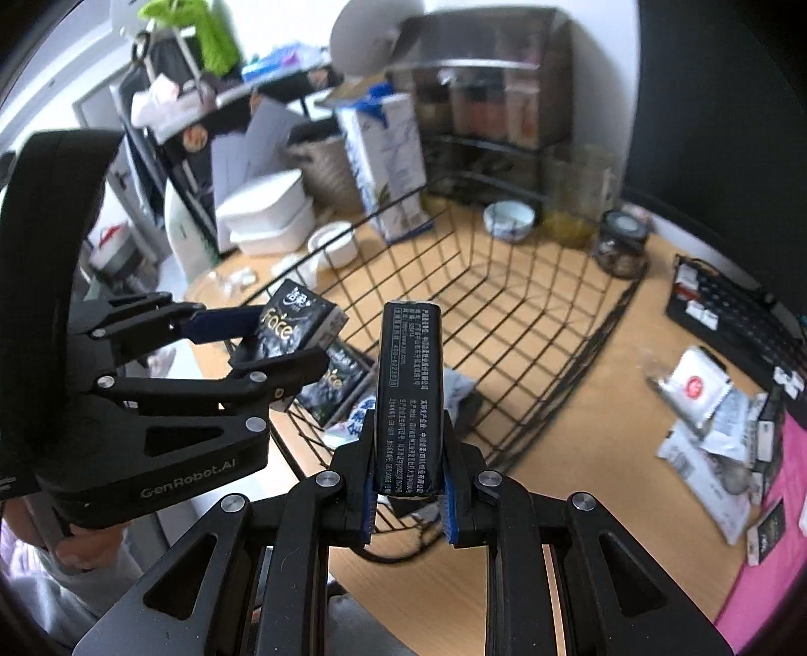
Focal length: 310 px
[request] Quick check: width of the black packet at column 410, row 361?
[reply] approx. 2.1 centimetres
